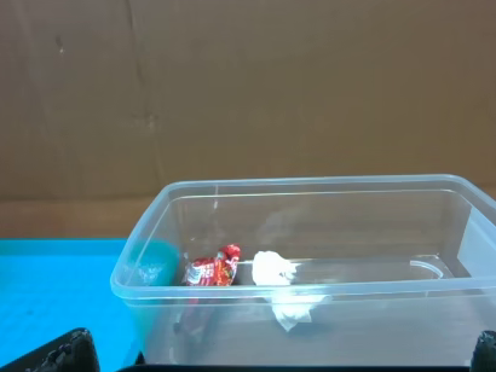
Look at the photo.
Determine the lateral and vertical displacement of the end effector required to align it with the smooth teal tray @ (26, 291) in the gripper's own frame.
left by 27.1 cm and down by 17.9 cm
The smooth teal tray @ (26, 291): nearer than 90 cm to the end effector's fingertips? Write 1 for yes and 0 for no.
1
